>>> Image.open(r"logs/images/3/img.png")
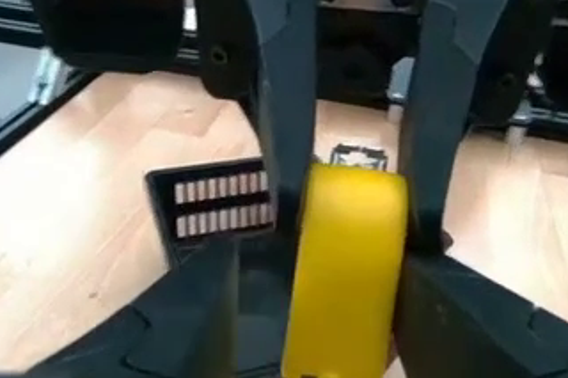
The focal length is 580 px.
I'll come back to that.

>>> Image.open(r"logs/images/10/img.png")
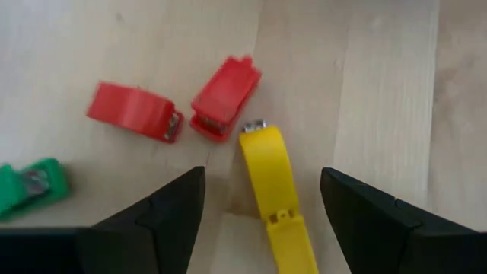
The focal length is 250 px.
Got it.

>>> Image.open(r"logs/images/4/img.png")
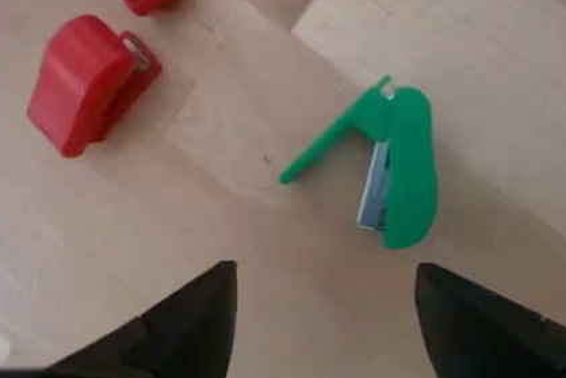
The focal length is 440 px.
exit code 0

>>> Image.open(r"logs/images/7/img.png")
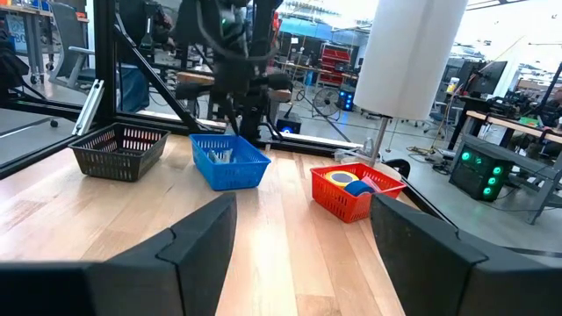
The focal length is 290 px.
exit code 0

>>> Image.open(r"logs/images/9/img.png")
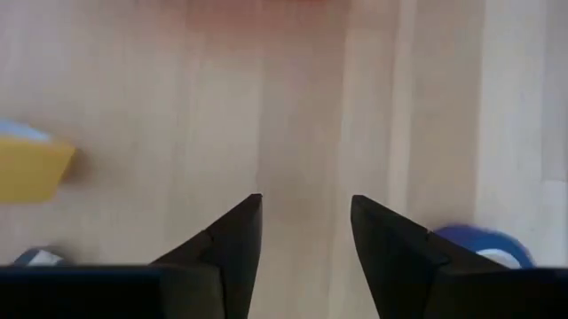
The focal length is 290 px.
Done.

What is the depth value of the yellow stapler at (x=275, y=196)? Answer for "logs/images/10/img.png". 10.1 cm.
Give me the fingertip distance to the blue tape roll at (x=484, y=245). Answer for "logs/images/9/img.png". 12.5 cm.
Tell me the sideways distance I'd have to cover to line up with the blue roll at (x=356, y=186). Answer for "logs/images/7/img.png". Right by 11.4 cm.
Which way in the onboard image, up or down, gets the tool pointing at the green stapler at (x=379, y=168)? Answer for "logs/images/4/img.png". Up.
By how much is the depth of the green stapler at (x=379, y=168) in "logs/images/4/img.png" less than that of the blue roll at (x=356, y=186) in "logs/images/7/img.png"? 35.3 cm.
